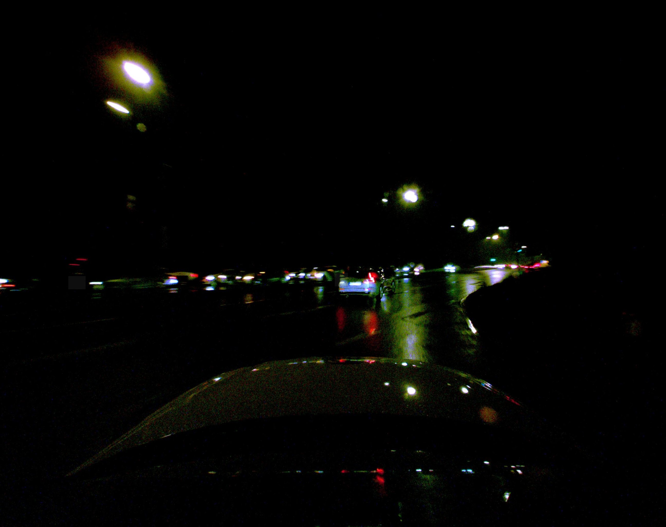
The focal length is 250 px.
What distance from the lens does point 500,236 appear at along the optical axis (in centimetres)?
1714

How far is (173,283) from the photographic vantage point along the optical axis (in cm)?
1984

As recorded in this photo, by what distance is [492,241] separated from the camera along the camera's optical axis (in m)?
17.4

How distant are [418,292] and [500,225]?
9291mm

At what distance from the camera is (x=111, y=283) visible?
16963mm

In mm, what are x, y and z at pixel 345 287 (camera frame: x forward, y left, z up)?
(10103, -314, -997)

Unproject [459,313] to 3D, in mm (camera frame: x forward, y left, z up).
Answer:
(7707, -3758, -1555)

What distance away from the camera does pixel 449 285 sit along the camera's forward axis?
16992mm

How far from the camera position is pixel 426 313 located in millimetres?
7571

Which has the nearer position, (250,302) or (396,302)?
(396,302)

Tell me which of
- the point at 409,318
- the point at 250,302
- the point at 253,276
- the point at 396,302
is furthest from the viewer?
the point at 253,276

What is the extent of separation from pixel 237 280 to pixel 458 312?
15.0 metres

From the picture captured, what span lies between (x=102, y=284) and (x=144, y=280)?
223 centimetres

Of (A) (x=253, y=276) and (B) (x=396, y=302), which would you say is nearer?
(B) (x=396, y=302)

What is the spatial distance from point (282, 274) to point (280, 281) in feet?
1.76

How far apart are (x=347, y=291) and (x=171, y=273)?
16773 mm

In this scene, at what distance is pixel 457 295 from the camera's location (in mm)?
11571

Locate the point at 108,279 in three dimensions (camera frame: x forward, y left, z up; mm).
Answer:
(16933, 15544, -1153)

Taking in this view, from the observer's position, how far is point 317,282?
19442 mm

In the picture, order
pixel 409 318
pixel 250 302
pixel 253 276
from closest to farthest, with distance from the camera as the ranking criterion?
pixel 409 318 → pixel 250 302 → pixel 253 276

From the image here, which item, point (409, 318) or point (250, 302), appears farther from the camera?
point (250, 302)

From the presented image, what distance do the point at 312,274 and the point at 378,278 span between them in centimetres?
1270

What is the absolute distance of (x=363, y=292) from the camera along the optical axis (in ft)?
31.8
